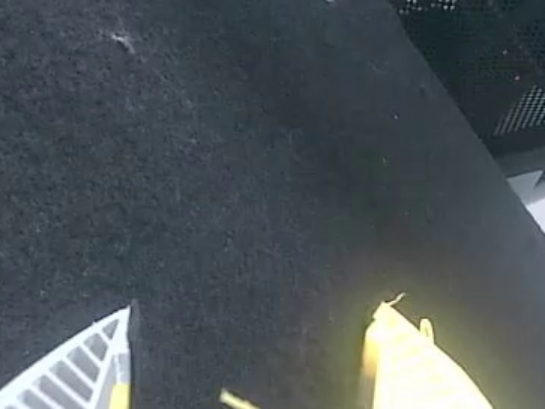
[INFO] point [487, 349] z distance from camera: 32.9 centimetres
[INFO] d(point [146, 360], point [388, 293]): 12.8 centimetres
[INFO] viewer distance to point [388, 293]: 29.8 centimetres
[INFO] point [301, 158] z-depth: 29.9 centimetres
